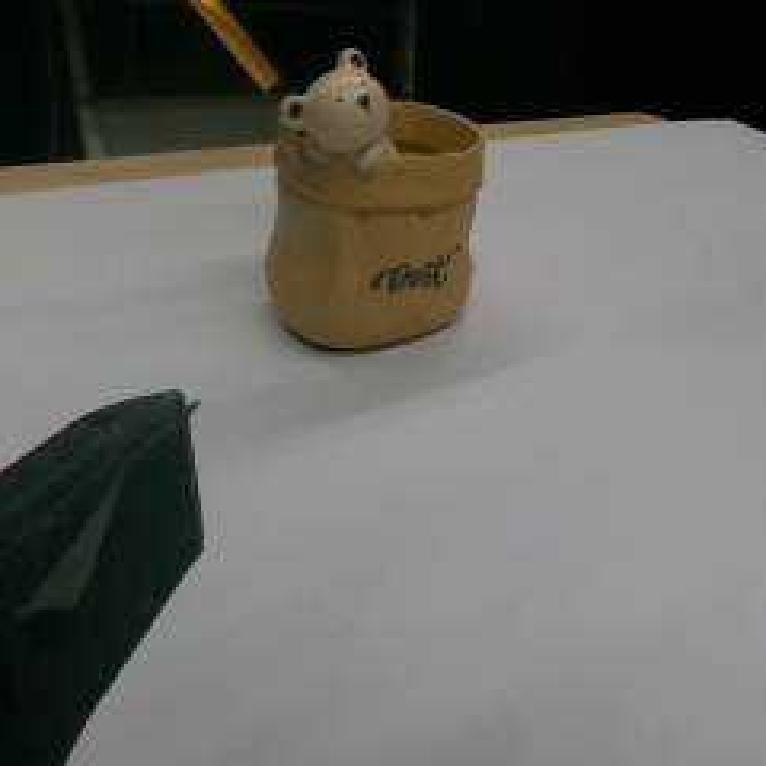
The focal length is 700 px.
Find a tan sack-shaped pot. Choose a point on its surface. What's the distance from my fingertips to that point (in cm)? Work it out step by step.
Where the fingertips would meet: at (529, 430), depth: about 11.4 cm
Tan sack-shaped pot: at (375, 225), depth: about 24.2 cm
Forward = object depth - fingertip depth = 24.2 - 11.4 = 12.8 cm
Right of the fingertips: about -4.3 cm
Down from the fingertips: about -6.3 cm
Distance = sqrt(forward^2 + right^2 + down^2) = sqrt(12.8^2 + (-4.3)^2 + (-6.3)^2) = 14.9 cm
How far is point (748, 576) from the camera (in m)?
0.20
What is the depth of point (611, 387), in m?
0.27
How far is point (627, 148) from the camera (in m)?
0.55
